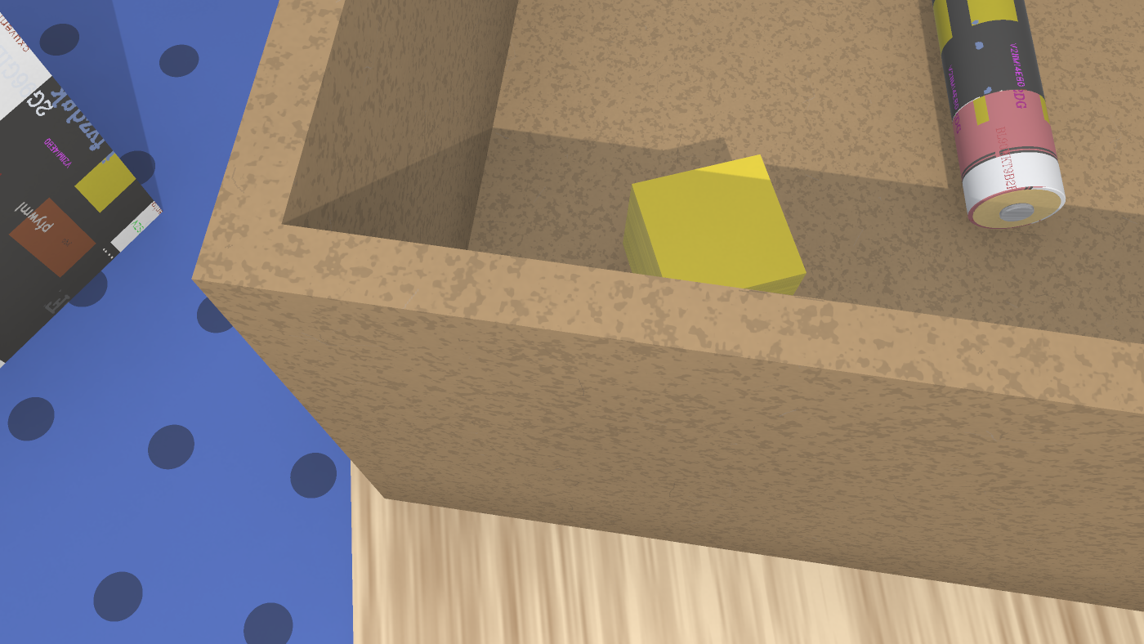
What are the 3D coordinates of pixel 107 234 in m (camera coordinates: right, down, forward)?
(-0.108, -0.020, 0.222)

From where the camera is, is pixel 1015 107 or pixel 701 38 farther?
pixel 701 38

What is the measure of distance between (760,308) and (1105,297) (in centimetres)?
16.8

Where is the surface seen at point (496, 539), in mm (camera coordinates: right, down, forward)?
(-16, 47, 207)

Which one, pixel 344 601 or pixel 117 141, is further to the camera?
pixel 117 141

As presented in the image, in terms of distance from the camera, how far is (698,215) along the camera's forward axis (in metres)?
0.20

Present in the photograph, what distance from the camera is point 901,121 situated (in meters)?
0.24

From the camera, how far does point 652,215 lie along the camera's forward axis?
0.658 ft

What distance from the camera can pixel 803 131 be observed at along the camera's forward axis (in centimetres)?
24.2

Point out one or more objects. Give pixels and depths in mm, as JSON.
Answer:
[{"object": "battery", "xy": [998, 113], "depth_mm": 222}]

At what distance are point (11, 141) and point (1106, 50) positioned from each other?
26.1 centimetres

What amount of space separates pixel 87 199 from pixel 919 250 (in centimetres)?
19.1

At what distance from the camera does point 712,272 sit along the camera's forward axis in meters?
0.20

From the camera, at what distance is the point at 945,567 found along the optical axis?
189 millimetres

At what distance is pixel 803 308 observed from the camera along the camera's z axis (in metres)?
0.10

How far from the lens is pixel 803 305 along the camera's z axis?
98mm

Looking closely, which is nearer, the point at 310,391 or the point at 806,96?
the point at 310,391

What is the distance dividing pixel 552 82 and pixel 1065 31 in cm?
13.7
